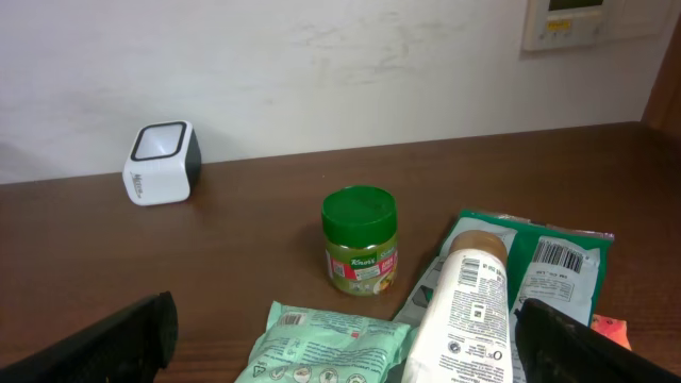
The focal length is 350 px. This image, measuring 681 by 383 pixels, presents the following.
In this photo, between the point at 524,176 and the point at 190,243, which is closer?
the point at 190,243

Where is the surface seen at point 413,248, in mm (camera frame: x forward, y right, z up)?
(372, 82, -63)

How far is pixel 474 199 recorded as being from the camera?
44.4 centimetres

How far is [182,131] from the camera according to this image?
54.3 cm

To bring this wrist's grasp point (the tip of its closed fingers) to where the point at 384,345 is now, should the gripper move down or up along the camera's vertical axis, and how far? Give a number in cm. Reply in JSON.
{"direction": "down", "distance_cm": 6.8}

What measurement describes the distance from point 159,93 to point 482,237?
1.776 feet

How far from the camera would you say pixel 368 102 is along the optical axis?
23.24 inches

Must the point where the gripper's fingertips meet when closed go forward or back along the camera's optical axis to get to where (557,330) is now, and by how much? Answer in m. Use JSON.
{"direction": "back", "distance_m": 0.018}

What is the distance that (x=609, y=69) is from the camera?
578 millimetres

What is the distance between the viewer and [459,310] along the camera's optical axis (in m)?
0.241

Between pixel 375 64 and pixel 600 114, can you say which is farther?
pixel 600 114

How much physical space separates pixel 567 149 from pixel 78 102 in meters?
0.804

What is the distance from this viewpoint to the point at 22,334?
0.318 meters

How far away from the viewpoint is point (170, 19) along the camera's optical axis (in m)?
0.517

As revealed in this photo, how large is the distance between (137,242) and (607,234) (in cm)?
53.7

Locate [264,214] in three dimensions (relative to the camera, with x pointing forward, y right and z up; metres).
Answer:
(0.458, -0.097, -0.032)

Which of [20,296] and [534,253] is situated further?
[20,296]

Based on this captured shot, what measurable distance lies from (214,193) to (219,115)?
151mm

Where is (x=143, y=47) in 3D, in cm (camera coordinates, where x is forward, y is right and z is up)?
(53.5, -30.4, 22.3)

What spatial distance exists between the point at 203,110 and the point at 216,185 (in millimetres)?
141

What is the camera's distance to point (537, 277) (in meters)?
0.285

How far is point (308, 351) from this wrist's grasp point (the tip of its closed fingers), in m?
0.165

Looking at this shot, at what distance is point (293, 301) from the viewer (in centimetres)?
32.3

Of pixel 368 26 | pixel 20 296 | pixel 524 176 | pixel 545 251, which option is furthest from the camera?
pixel 368 26

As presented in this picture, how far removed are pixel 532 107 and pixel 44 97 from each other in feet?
2.728

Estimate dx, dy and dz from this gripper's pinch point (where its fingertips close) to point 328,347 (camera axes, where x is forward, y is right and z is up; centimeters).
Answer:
(14.5, -0.6, -7.5)

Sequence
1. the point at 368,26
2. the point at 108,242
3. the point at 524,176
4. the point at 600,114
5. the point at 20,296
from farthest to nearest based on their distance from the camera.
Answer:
the point at 600,114
the point at 368,26
the point at 524,176
the point at 108,242
the point at 20,296
